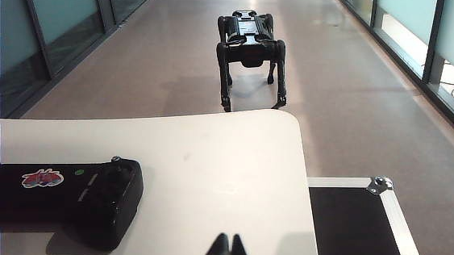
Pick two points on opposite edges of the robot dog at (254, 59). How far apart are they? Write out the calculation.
Physical span ~ 29.1 cm
Opposite edges: (218, 62), (284, 57)
Apparent span = sqrt((284 - 218)**2 + (62 - 57)**2) = 66 px
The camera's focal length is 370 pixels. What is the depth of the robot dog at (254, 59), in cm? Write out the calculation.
Distance from the camera = focal length * physical span / apparent span = 370 * 29.1 / 66 = 163.1 cm
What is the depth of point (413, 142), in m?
1.69
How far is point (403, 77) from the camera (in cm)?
229.9
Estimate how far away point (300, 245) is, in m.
0.36
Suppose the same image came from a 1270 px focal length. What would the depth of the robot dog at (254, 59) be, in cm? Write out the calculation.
Distance from the camera = focal length * physical span / apparent span = 1270 * 29.1 / 66 = 560.0 cm
